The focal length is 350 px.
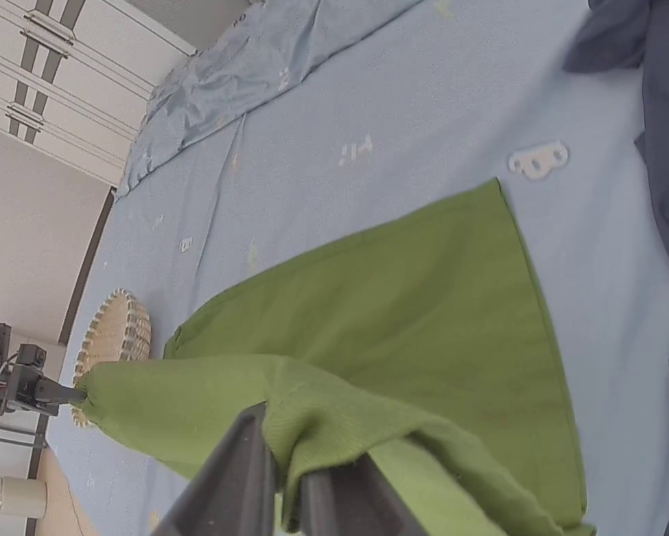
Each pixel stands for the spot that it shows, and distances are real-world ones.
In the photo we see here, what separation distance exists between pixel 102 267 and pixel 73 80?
0.986 meters

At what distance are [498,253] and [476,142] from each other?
112 millimetres

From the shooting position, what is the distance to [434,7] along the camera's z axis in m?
0.407

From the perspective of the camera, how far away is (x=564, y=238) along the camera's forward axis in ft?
0.814

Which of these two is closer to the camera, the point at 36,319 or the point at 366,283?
the point at 366,283

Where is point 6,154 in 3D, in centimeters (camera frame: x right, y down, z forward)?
(-248.3, -81.5, 191.3)

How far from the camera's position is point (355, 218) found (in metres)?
0.390

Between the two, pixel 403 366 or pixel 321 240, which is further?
pixel 321 240

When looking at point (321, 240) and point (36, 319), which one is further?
point (36, 319)

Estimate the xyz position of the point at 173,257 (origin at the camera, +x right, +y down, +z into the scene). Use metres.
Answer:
(-0.325, -0.017, 0.673)

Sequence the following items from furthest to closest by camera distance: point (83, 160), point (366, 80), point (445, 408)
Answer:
1. point (83, 160)
2. point (366, 80)
3. point (445, 408)

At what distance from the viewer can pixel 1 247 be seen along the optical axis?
205.7 centimetres

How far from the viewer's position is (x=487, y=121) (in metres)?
0.313

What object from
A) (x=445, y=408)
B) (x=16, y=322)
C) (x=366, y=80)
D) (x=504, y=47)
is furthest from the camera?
(x=16, y=322)

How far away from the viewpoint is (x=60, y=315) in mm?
2567

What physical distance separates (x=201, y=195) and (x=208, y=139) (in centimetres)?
18.0

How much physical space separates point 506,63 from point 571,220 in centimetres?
18.2

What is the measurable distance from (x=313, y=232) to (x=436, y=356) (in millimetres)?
216

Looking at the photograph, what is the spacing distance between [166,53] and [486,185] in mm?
1374

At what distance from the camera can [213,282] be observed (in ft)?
1.771

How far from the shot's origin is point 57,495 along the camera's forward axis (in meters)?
2.060

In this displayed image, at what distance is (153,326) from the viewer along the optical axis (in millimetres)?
632

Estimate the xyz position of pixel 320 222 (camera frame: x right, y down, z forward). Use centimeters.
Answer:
(-1.7, -5.4, 42.6)
